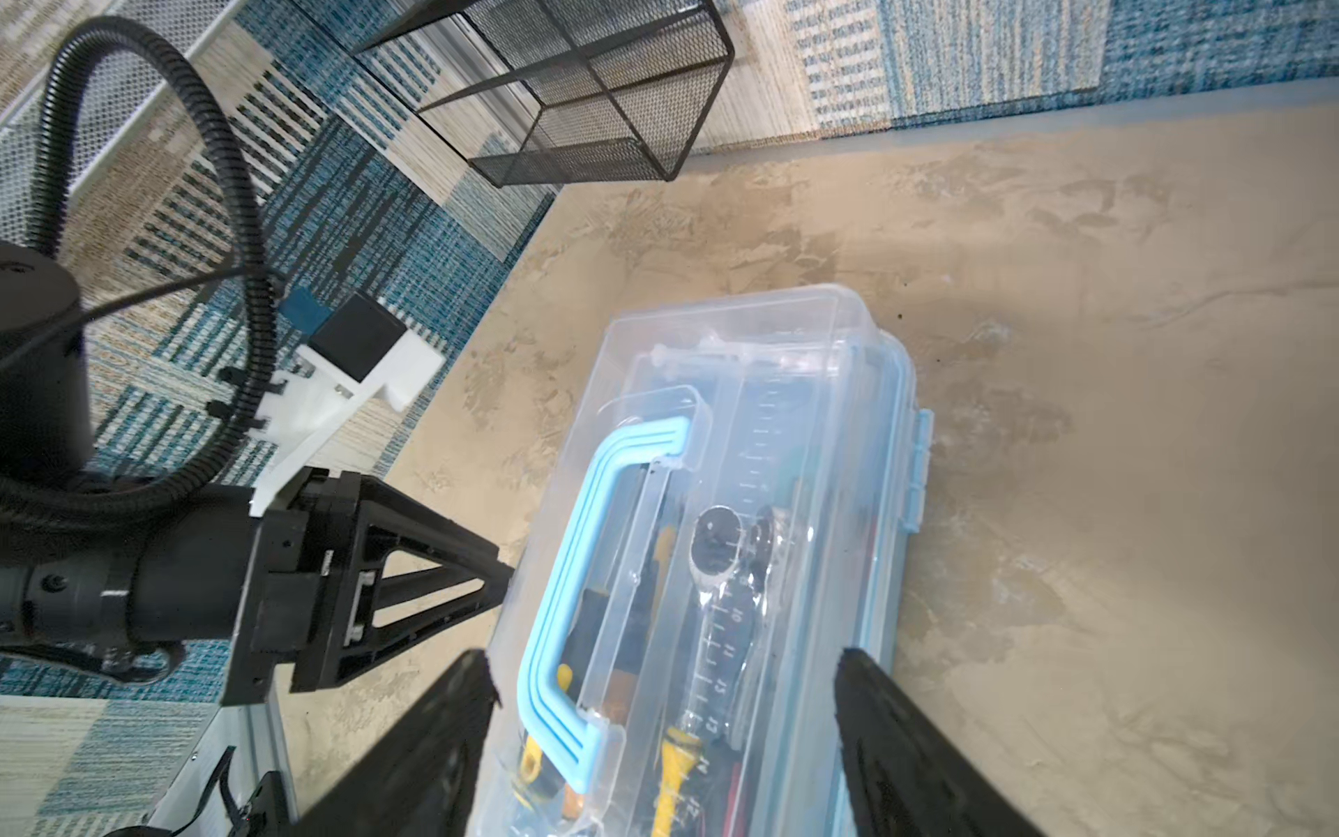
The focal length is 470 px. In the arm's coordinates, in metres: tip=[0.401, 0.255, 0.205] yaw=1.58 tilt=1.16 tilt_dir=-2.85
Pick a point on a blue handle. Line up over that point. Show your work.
Blue handle: at (579, 579)
Going straight down, the gripper lands at: (801, 712)
Error right in the picture ~ -0.085 m
Error up in the picture ~ 0.049 m
Picture right, in the arm's axes = (cos(yaw), sin(yaw)) = (cos(1.58), sin(1.58)) = (-0.009, 1.000)
Picture up, in the arm's axes = (-sin(yaw), cos(yaw)) = (-1.000, -0.009)
Move = error right * picture right + error up * picture up = -0.085 * (-0.009, 1.000) + 0.049 * (-1.000, -0.009) = (-0.048, -0.085) m
Target = tip + move = (0.401, 0.255) + (-0.048, -0.085) = (0.353, 0.170) m
Length of the move = sqrt((-0.048)**2 + (-0.085)**2) = 0.098 m
Lined up before the move (within 0.02 m)? 0.098 >= 0.02, so no
